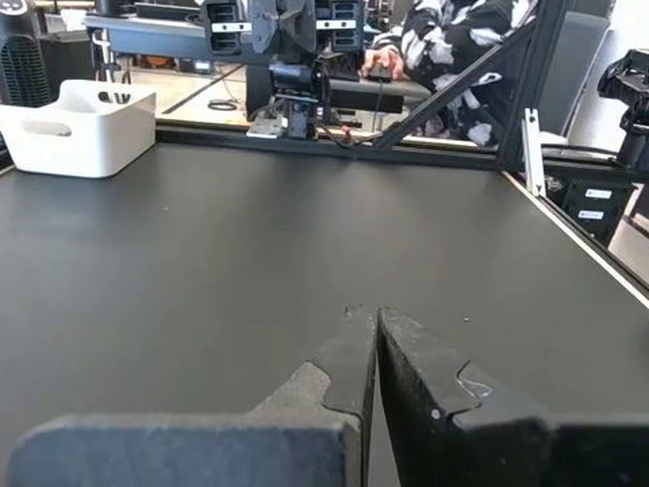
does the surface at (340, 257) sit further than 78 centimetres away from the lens No.
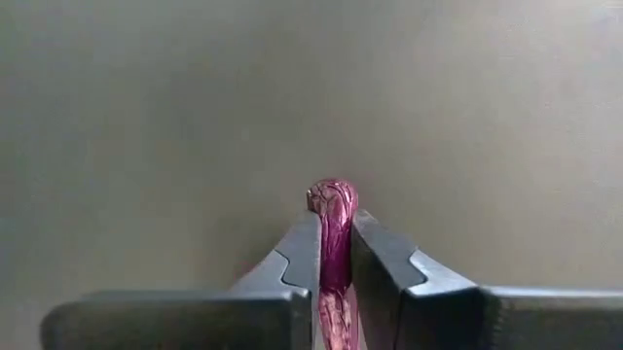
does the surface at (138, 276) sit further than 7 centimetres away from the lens Yes.
